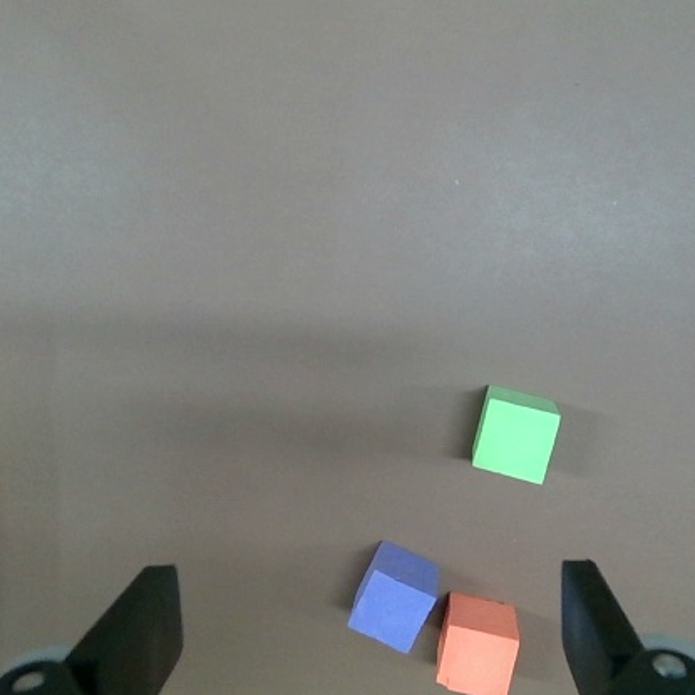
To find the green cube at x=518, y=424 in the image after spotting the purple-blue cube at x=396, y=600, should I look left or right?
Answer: right
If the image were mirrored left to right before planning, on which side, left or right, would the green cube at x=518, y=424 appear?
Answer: left
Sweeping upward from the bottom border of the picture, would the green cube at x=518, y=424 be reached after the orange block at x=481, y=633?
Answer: yes
